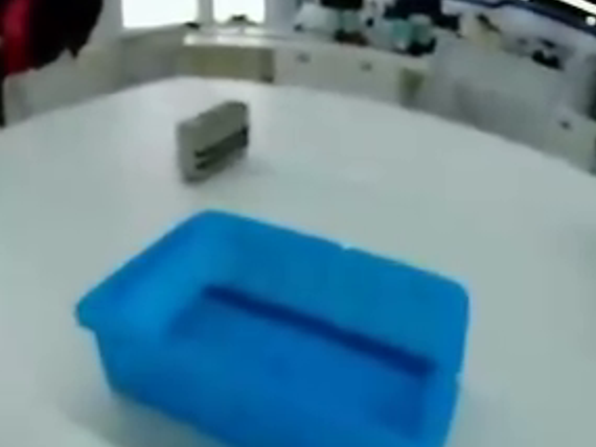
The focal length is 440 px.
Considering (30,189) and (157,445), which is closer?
(157,445)

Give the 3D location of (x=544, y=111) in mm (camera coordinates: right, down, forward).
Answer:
(927, -460, 1443)

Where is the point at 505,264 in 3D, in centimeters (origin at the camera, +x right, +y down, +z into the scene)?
(19.5, 2.8, 38.5)

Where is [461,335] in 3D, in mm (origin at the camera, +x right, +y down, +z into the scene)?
(81, 50, 202)

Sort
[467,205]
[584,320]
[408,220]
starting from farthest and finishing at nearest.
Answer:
[467,205], [408,220], [584,320]

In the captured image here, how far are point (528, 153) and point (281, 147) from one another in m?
0.545

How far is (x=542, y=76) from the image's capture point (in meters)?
1.422

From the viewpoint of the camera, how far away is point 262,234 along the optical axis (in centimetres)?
26.8

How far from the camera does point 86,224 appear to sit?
370 mm

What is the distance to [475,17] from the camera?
4.415m

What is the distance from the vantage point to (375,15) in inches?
197.43

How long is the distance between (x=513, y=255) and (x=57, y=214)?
17.53 inches

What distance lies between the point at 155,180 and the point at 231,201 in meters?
0.099

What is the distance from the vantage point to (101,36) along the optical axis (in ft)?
11.763

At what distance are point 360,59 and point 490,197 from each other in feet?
7.145

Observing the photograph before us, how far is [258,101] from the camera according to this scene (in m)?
0.882

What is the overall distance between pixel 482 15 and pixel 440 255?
5120 millimetres

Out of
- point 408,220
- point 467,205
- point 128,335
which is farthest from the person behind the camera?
point 467,205

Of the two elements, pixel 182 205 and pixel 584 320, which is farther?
pixel 182 205

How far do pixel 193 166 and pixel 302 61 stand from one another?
2.395 metres

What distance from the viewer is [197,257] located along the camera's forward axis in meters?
0.275

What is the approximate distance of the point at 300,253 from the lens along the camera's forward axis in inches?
10.40

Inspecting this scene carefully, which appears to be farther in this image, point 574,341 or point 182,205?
point 182,205
